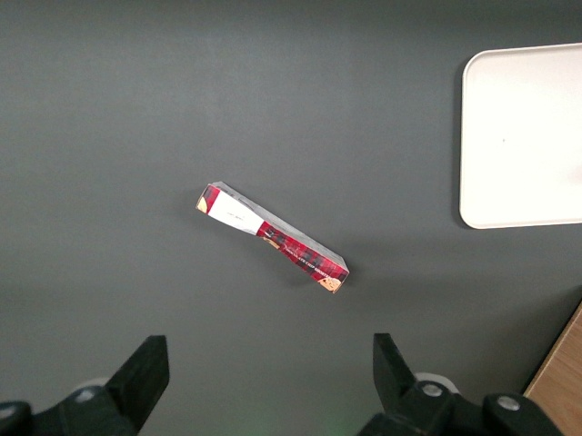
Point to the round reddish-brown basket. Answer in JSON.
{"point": null}
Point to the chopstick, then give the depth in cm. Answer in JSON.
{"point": null, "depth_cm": null}
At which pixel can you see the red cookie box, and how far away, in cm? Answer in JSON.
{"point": [272, 239], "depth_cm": 49.4}
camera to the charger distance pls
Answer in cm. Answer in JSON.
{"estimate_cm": null}
